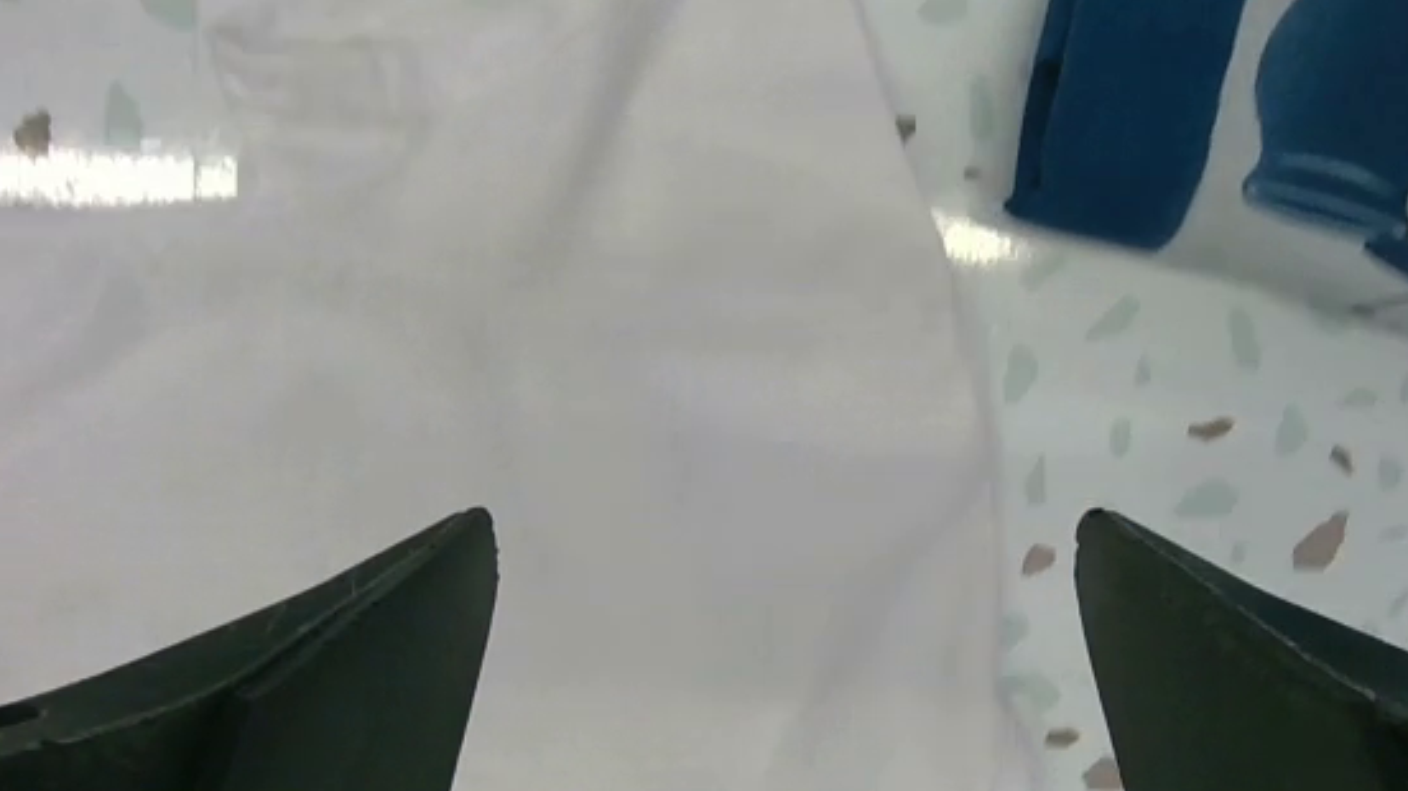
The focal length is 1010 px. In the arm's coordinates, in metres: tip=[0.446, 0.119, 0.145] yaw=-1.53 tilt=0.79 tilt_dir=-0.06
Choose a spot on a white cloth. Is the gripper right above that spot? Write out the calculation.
White cloth: at (572, 258)
Going straight down, the gripper lands at: (740, 433)
Error right in the picture ≈ -0.046 m
Error up in the picture ≈ 0.048 m
Picture right, in the arm's axes = (cos(yaw), sin(yaw)) = (cos(-1.53), sin(-1.53)) = (0.041, -0.999)
Picture up, in the arm's axes = (-sin(yaw), cos(yaw)) = (0.999, 0.041)
Move = error right * picture right + error up * picture up = -0.046 * (0.041, -0.999) + 0.048 * (0.999, 0.041) = (0.046, 0.048) m
Target = tip + move = (0.446, 0.119) + (0.046, 0.048) = (0.492, 0.167) m
Length of the move = sqrt(0.046^2 + 0.048^2) = 0.066 m
Lined up (within 0.02 m)? 0.066 >= 0.02, so no
